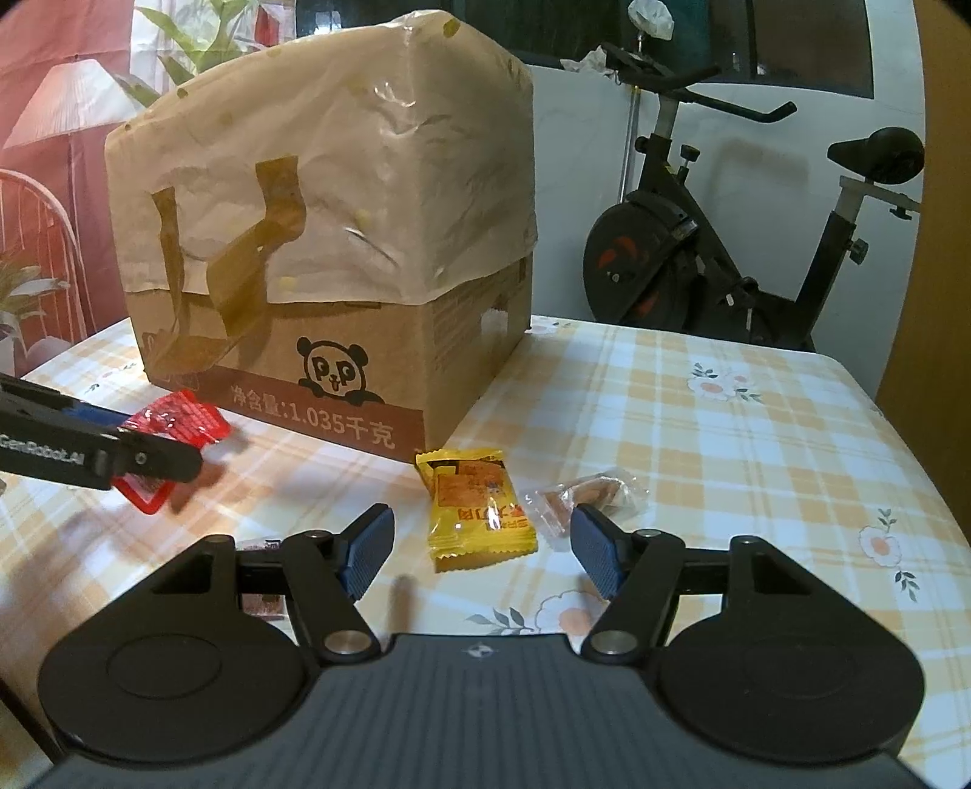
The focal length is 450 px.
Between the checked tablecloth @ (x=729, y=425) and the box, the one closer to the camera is the box.
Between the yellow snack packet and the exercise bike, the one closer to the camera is the yellow snack packet.
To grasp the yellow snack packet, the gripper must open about 38 millimetres.
